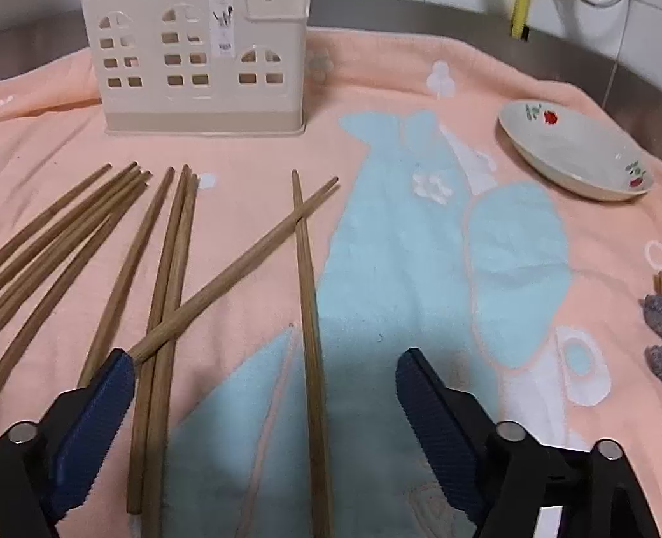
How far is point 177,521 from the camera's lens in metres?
0.118

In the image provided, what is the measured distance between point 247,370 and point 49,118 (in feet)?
1.246

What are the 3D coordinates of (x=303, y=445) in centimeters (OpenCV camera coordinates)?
(-0.9, 7.2, 14.8)

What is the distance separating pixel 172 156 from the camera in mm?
290

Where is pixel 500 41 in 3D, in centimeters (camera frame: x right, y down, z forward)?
(21.6, -26.2, 38.1)

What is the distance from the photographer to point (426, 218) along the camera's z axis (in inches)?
10.34

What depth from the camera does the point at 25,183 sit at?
24.9cm

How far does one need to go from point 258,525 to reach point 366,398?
0.071 meters

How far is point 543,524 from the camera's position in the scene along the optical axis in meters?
0.127

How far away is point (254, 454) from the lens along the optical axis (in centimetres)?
14.3

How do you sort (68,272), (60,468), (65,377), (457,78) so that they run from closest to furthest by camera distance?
1. (60,468)
2. (65,377)
3. (68,272)
4. (457,78)

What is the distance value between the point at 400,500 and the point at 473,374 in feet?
0.237

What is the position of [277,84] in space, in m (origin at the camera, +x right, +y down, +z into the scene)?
(-0.039, -0.151, 0.293)

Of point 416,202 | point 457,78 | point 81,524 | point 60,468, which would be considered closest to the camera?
point 60,468

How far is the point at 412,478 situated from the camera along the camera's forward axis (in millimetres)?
143

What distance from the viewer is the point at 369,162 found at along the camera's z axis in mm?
307

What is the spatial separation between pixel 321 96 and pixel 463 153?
0.163m

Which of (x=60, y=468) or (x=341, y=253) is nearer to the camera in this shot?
(x=60, y=468)

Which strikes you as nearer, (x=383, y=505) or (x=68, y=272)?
(x=383, y=505)

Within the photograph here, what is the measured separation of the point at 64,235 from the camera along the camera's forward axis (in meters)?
0.208

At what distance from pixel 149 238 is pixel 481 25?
420 mm

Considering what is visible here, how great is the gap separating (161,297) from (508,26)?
468mm

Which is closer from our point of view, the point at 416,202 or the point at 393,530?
the point at 393,530
